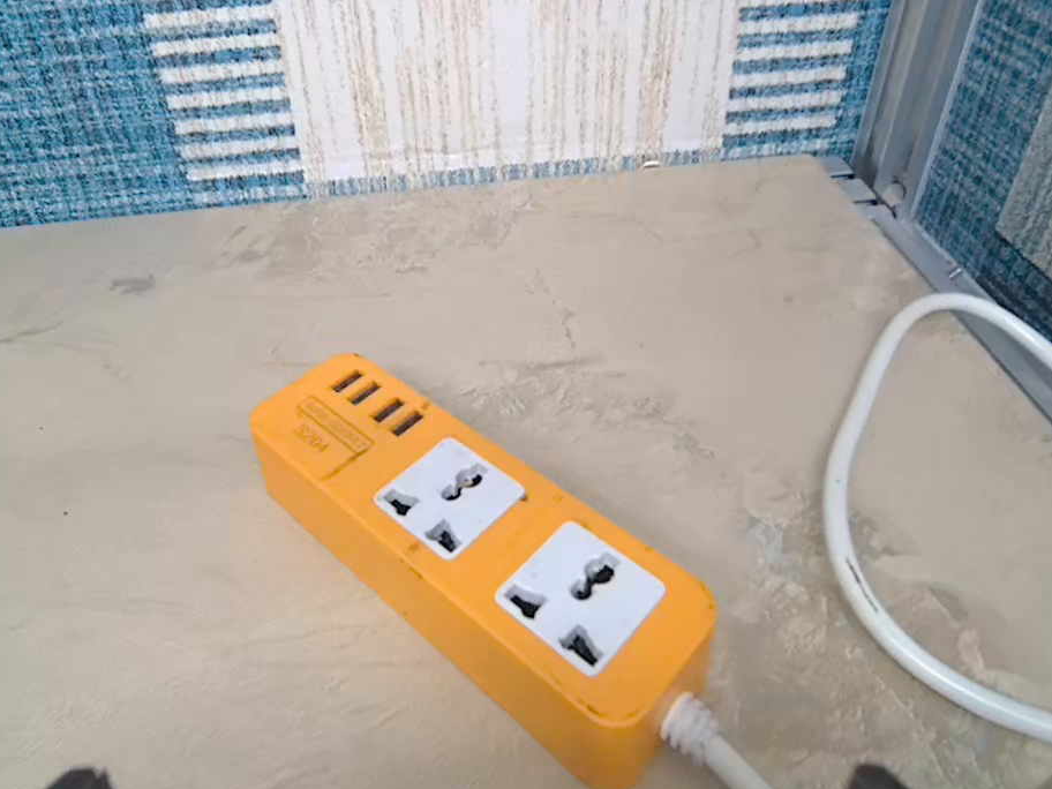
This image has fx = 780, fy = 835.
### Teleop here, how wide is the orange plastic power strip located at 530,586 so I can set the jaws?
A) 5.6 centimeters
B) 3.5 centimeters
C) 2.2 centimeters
A

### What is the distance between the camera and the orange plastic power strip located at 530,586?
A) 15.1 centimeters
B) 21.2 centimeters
B

